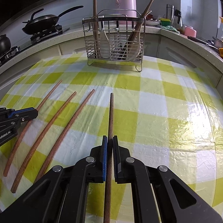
Prompt: What's the distance from my viewpoint to the spot at 163,99? Round it.
Response: Roughly 20 cm

Prompt: Which sits further from the lens, the spot at 168,164 or the spot at 74,42?
Response: The spot at 74,42

Prompt: Judging from the image, how far is the spot at 47,127 from the spot at 117,117? Round it.
Response: Roughly 13 cm

Prompt: Camera-to-spot at 108,100 range? Round it.
Response: Roughly 20 cm

Prompt: From the camera, how far is the spot at 117,117? Round it.
Response: Roughly 18 cm

Prompt: For my depth test, please say which of the spot at 97,60 and the spot at 47,127 is the farther object.
Response: The spot at 97,60

Prompt: Next, the distance between the spot at 168,164 and the spot at 97,60. Round it.
Response: Roughly 28 cm

